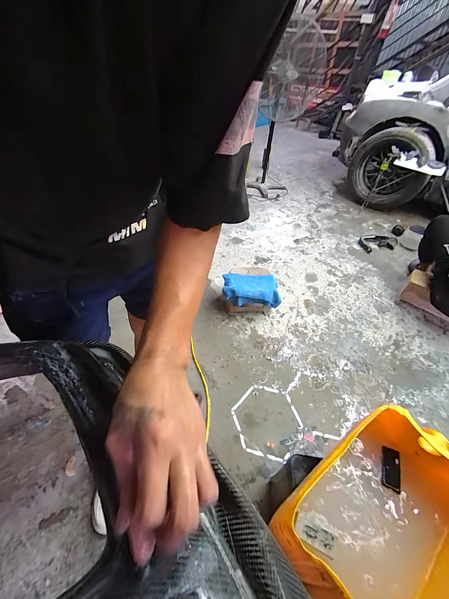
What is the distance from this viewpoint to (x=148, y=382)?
22.4 cm

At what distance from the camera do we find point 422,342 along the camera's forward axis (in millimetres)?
1406

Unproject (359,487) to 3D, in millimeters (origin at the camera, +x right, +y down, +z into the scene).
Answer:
(303, 421, 560)

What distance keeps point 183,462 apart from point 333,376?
119.0cm

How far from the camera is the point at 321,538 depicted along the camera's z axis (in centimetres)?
49.6

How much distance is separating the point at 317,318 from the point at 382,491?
100.1 cm

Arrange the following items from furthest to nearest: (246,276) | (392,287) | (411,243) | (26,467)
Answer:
(411,243), (392,287), (246,276), (26,467)

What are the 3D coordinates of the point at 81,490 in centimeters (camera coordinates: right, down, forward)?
(-48.7, 65.2, 85.1)

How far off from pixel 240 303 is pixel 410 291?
111.1 centimetres

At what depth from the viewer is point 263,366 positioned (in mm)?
1212

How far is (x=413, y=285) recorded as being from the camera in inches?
59.17

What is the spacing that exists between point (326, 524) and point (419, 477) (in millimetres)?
301

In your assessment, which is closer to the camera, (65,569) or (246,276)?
(65,569)

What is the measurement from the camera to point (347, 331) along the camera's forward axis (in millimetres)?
1426

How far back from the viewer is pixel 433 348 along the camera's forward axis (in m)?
1.382

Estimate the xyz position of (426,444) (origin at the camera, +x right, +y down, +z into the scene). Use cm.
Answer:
(46.0, 33.0, 56.8)

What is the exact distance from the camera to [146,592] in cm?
17.5

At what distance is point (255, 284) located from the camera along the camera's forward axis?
1400 mm

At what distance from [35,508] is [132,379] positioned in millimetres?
998

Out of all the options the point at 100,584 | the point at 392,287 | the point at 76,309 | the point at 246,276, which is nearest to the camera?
the point at 100,584

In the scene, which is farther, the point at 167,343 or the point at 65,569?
the point at 65,569

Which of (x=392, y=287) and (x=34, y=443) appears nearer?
(x=34, y=443)

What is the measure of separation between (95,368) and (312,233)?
7.252 feet
